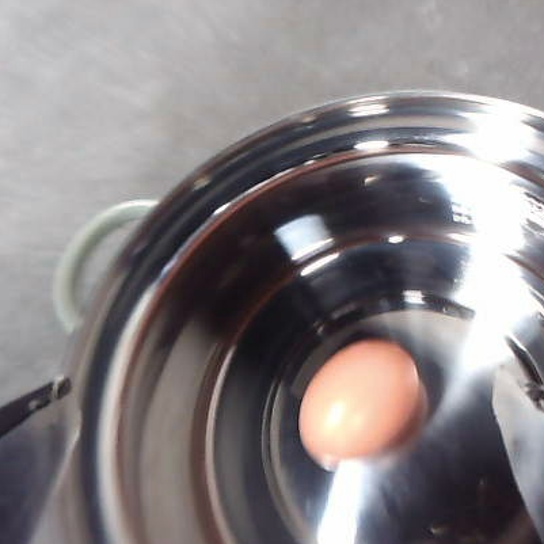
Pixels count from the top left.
If I wanted my jaws lined up with the pinkish-brown egg, how far would I slide sideways? No need to be exact. -> Right 29 mm.
Along the approach axis, how far is the pinkish-brown egg ahead of the jaws? No need to be exact. -> 102 mm.
Determine, in the wrist camera frame, whether the TCP must shift up or down to point straight at the pinkish-brown egg. -> Down.
